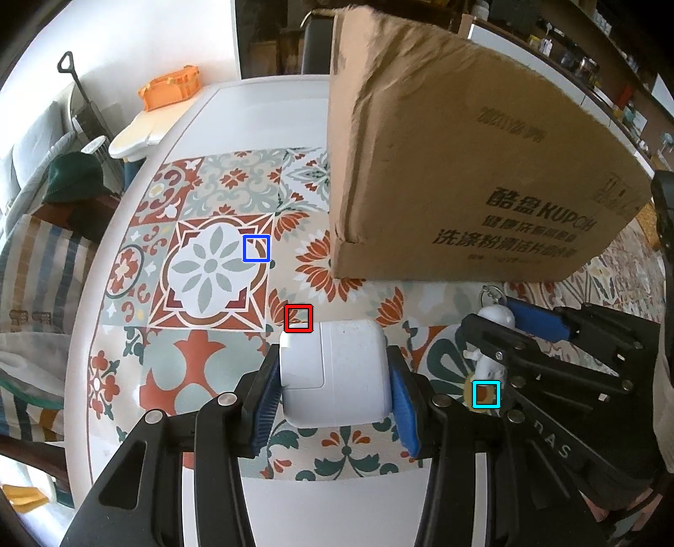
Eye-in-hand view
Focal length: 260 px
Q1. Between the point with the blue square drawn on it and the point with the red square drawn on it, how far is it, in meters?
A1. ~0.063 m

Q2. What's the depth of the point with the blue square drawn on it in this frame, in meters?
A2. ~0.184 m

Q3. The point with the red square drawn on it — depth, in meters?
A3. ~0.161 m

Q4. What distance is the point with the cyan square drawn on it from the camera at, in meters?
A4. ~0.143 m

